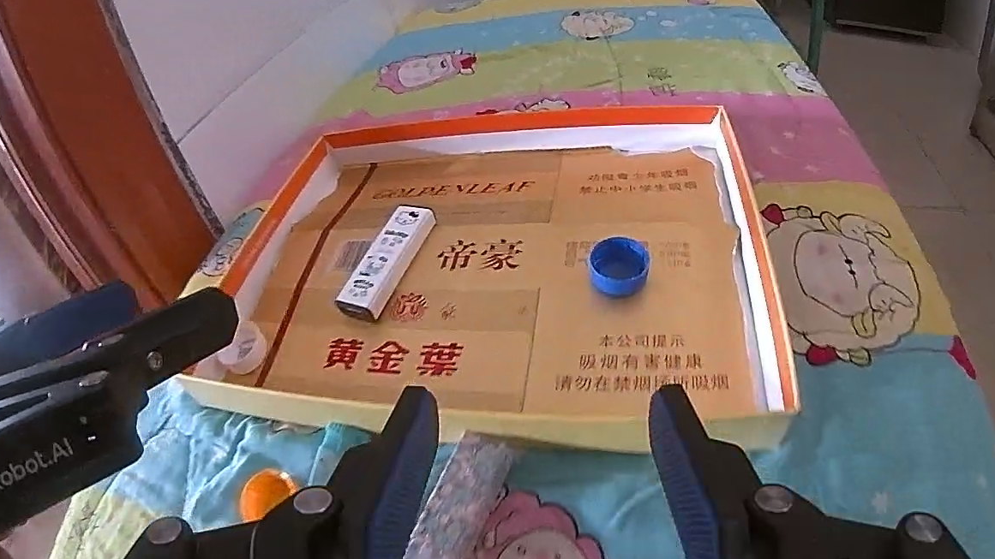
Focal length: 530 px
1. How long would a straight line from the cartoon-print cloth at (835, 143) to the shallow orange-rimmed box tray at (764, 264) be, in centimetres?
roughly 18.7 cm
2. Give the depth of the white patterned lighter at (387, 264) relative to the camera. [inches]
The camera is 11.1 in from the white patterned lighter at (387, 264).
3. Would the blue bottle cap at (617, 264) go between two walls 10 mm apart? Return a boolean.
false
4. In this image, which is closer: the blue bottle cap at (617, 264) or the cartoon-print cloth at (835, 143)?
The blue bottle cap, by the look of it.
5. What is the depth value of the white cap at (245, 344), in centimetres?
I'd say 26.1 cm.
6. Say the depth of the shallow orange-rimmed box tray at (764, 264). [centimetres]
About 23.1 cm from the camera.
